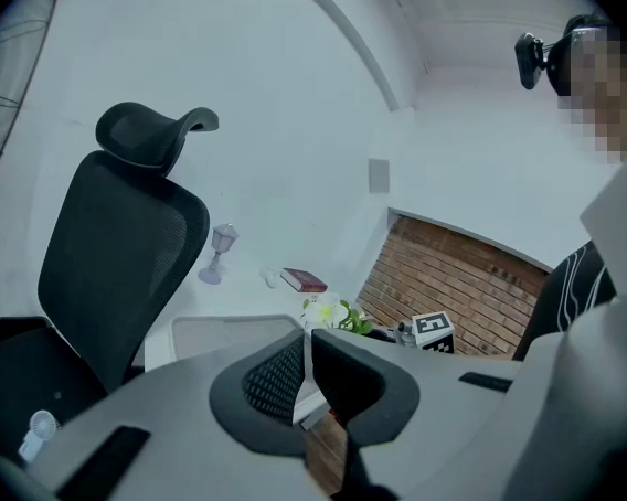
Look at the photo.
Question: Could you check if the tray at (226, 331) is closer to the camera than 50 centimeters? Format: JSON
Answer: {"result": true}

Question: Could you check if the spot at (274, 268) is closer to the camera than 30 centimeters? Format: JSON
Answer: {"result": false}

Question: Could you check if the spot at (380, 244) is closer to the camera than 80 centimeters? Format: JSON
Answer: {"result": false}

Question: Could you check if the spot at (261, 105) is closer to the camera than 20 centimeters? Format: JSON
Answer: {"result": false}

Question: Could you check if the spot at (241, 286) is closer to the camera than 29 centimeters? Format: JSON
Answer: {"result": false}

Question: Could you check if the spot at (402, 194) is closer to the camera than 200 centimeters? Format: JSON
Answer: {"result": true}

